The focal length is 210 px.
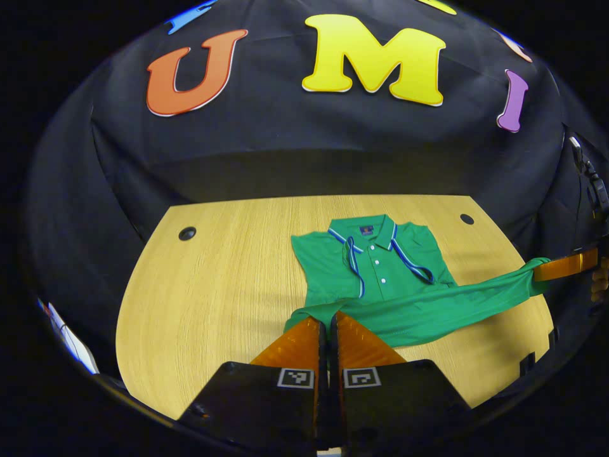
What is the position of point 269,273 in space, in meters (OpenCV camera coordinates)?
(-0.070, 0.099, 0.389)

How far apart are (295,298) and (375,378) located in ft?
0.981

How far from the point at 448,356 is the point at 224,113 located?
0.721 meters

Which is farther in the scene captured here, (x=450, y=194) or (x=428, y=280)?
(x=450, y=194)

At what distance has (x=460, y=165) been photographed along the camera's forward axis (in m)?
0.444

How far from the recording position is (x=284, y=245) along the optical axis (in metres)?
0.449

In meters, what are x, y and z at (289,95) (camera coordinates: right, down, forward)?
(-0.045, -0.333, 0.359)

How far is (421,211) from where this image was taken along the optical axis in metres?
0.516

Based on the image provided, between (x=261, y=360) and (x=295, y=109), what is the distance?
0.483 meters

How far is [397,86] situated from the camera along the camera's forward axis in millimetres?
313

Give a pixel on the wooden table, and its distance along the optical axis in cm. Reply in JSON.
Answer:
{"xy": [217, 298], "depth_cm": 34.4}

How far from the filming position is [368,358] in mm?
78

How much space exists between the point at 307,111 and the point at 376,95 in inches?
6.38

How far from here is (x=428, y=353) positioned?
0.225 m

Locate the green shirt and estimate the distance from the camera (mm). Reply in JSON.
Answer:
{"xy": [373, 263], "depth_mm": 388}

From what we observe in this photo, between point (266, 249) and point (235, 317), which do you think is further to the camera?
point (266, 249)

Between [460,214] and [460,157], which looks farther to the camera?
[460,214]

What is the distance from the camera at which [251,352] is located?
26.2cm

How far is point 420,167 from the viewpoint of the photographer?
0.470 m
